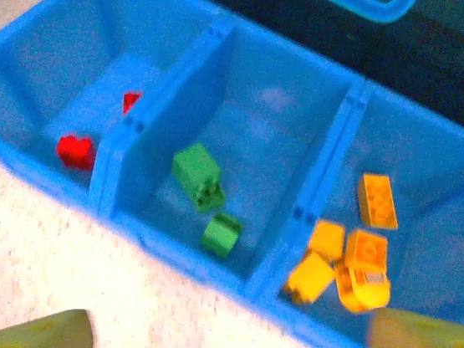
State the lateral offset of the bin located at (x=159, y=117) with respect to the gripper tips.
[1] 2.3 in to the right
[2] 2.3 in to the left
2
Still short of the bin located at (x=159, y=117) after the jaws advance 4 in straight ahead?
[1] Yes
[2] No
1
